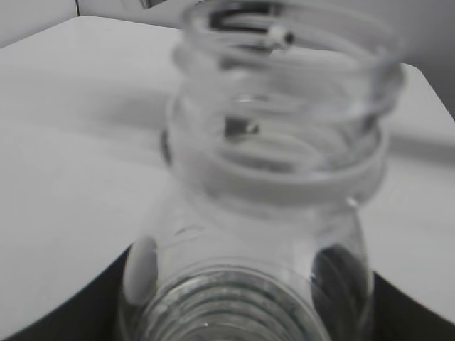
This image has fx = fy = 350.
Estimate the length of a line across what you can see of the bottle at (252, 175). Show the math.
Real span ≈ 17.6 cm
Edge pixels: (168, 165), (374, 191)
Span in the image = √((374 − 168)² + (191 − 165)²) = 208 px
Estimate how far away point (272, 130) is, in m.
0.361
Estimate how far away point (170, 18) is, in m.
0.611
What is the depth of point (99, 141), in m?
0.317
